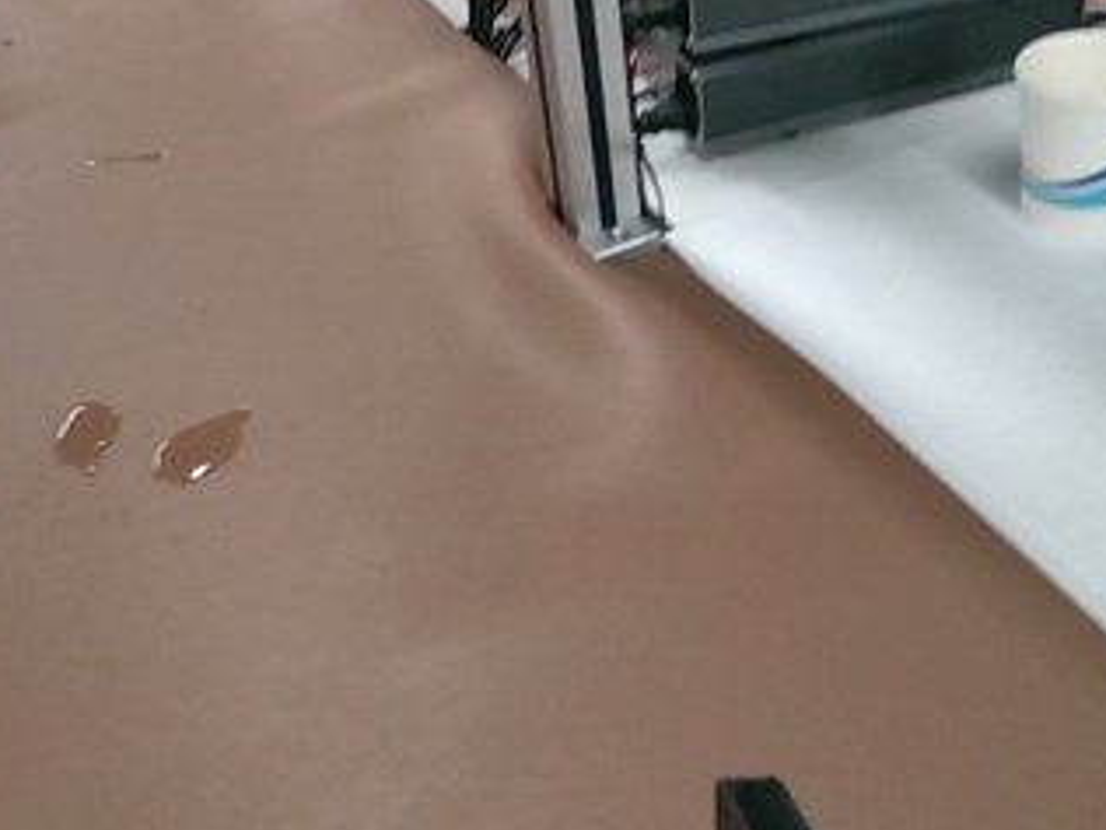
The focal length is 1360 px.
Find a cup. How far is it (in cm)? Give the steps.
Location: (1090, 85)
Edge pixels: (1093, 29), (1093, 225)
Span in pixels = 225 − 29 = 196 px
Physical span ≈ 9.7 cm
Depth = focal length × physical span ÷ span in pixels = 1360 × 9.7 ÷ 196 = 67.3 cm
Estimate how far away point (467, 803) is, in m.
0.473
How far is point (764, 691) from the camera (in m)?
0.487
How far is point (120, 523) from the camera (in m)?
0.624
